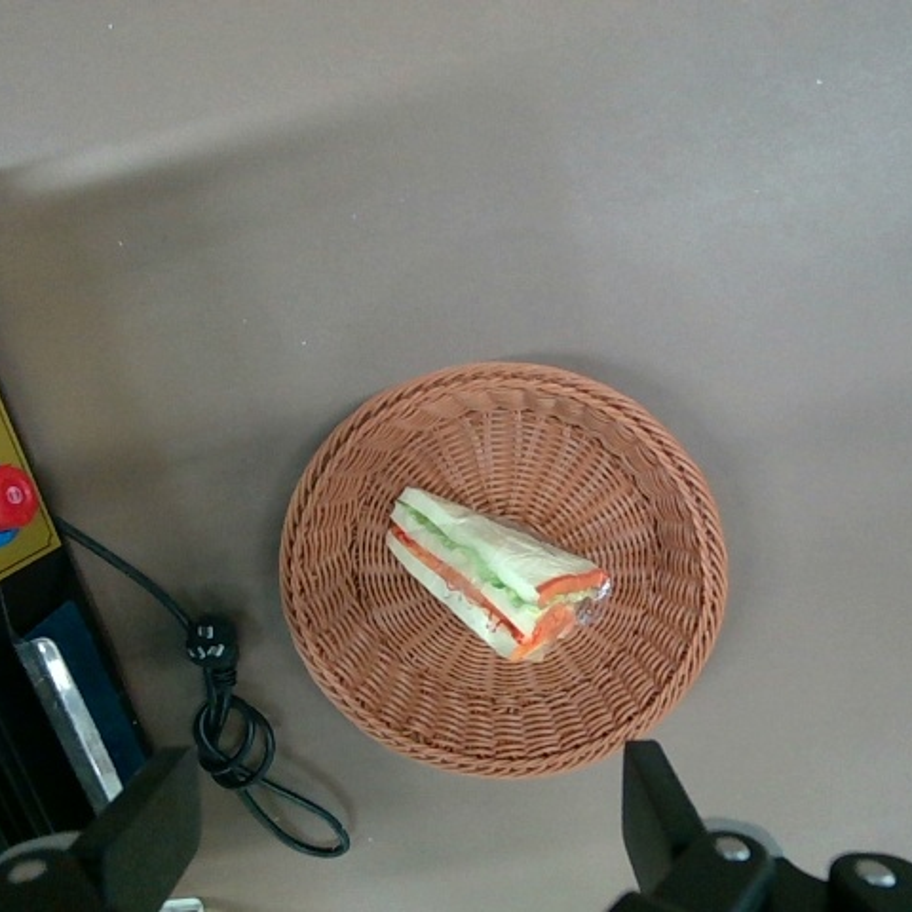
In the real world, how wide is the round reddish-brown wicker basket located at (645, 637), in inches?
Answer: Looks like 11.5 inches.
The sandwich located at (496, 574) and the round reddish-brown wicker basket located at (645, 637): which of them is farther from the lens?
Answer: Probably the round reddish-brown wicker basket.
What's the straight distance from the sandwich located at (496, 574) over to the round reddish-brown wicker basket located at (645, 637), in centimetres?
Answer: Best guess: 15.2 centimetres.
